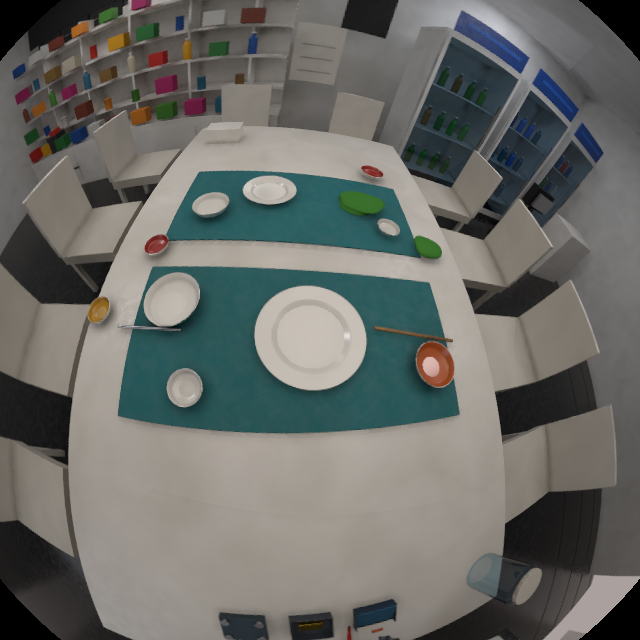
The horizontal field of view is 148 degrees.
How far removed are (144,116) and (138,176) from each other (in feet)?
3.925

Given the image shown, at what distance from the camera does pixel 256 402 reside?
2.319 feet

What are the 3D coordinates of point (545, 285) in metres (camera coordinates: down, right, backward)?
(-0.546, 3.567, -2.750)

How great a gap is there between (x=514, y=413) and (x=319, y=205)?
235.4 centimetres

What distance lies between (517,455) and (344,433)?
1246 mm

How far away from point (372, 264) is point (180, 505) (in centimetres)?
116.7

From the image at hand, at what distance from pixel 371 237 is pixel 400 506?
1125 millimetres

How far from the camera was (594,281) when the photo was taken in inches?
84.97

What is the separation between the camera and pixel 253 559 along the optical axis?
478 mm

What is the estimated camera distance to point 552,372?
1141 mm

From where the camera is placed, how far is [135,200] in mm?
2020

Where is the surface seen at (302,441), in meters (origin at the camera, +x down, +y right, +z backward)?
(0.367, -0.053, -0.688)

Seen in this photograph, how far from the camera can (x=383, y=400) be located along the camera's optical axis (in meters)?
0.779

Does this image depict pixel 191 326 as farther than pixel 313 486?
Yes

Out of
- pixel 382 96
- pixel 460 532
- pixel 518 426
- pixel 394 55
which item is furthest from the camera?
pixel 382 96

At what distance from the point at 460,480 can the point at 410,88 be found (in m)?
3.366

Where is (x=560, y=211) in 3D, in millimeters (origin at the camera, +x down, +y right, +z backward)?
(-1962, 4348, -2651)

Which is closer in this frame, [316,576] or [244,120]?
[316,576]

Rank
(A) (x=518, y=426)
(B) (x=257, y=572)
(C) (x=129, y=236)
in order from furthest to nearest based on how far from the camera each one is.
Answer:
(A) (x=518, y=426) > (C) (x=129, y=236) > (B) (x=257, y=572)

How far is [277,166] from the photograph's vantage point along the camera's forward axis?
131.7 centimetres

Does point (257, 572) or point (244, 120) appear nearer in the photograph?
point (257, 572)

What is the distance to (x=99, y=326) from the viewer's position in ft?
2.293

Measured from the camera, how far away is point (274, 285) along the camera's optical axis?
904 mm
